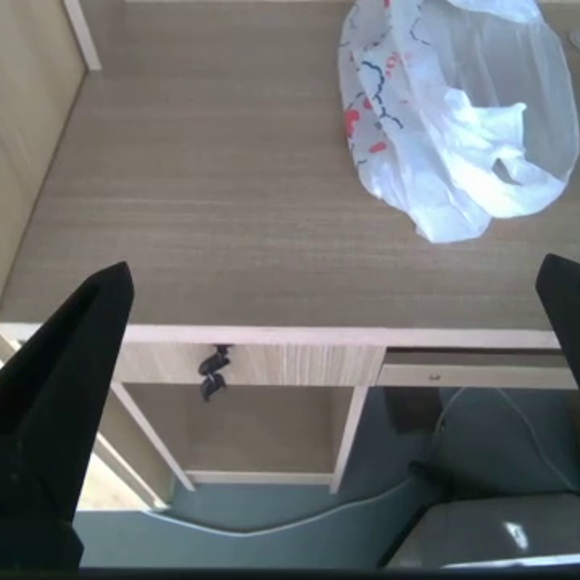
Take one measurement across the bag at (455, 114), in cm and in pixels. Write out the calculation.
True size ≈ 20.9 cm
Opposite edges: (347, 128), (574, 100)
Size in pixels = √((574 − 347)² + (128 − 100)²) = 229 px
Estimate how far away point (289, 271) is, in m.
0.432
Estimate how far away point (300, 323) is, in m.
0.405
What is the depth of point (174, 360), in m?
0.471
